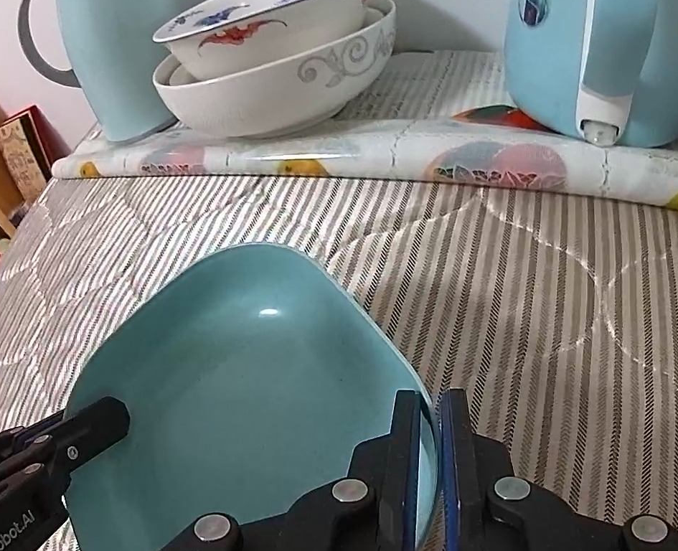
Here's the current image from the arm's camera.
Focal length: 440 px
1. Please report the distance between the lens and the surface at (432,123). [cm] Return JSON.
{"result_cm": 27.7}
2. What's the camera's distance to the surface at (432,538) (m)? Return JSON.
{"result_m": 0.152}
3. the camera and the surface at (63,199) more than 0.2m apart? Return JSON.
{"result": true}
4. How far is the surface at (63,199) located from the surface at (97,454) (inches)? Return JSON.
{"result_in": 13.6}
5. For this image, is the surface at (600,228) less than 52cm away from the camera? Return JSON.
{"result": true}
